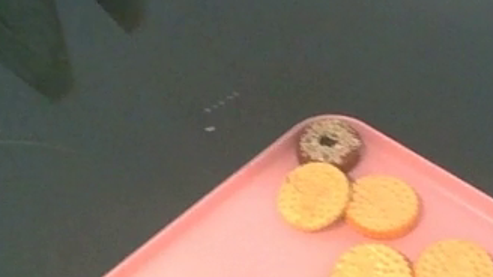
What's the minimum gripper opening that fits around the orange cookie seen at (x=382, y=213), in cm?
roughly 4.3 cm
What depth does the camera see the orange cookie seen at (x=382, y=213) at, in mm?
roughly 404 mm
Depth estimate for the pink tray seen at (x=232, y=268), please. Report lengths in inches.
roughly 15.4 in
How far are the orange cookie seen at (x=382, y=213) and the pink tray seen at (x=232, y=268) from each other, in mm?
roughly 98 mm
